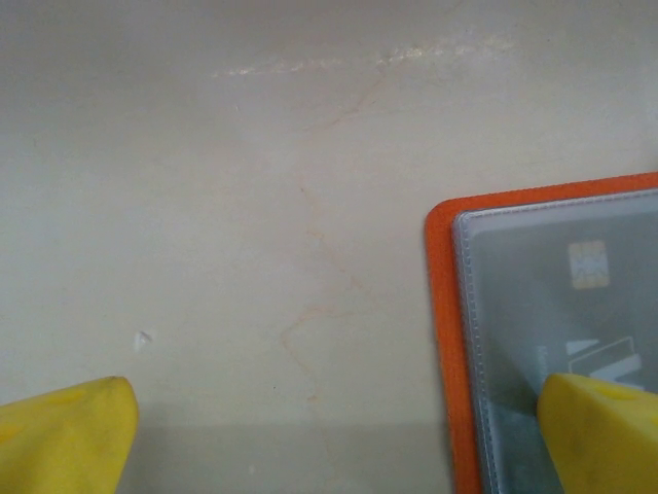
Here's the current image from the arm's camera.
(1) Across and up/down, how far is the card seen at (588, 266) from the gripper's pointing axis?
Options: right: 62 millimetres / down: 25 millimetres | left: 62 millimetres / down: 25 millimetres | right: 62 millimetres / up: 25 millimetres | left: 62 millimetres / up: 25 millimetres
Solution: right: 62 millimetres / up: 25 millimetres
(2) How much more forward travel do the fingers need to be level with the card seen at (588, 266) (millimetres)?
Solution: 18 millimetres
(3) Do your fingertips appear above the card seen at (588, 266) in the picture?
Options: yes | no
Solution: no
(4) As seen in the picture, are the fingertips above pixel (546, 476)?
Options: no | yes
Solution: yes
